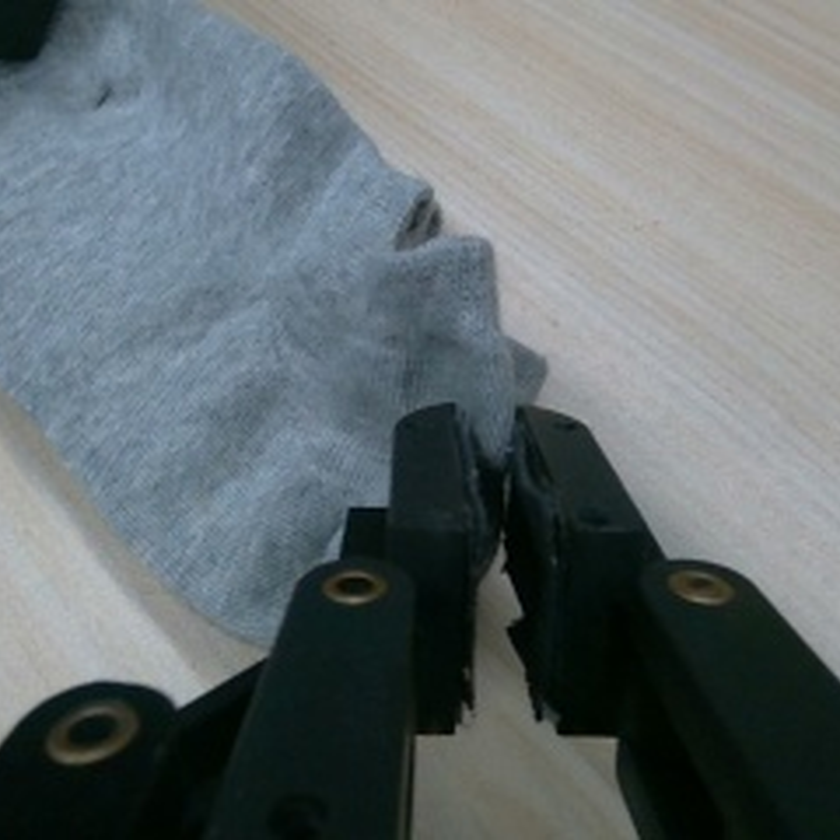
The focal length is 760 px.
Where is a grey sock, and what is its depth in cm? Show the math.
Position in the image: (215, 299)
Endpoints: (21, 402), (355, 129)
Span in the image = √((355 − 21)² + (402 − 129)²) = 431 px
Actual span ≈ 7.8 cm
Depth = focal length × actual span ÷ span in the image = 760 × 7.8 ÷ 431 = 13.8 cm
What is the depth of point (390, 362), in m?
0.111
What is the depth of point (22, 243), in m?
0.149
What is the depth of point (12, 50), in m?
0.157
